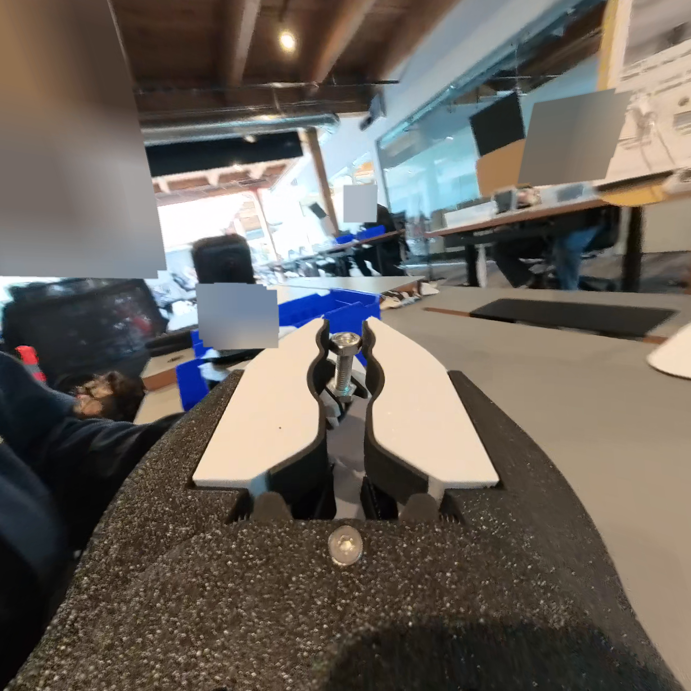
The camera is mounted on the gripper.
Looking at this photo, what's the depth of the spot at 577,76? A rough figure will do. Roughly 3.1 metres
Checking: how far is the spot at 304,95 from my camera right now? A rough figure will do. Roughly 4.5 metres
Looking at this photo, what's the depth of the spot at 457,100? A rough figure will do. Roughly 4.1 metres
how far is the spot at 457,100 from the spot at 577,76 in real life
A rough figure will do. Roughly 1.5 metres
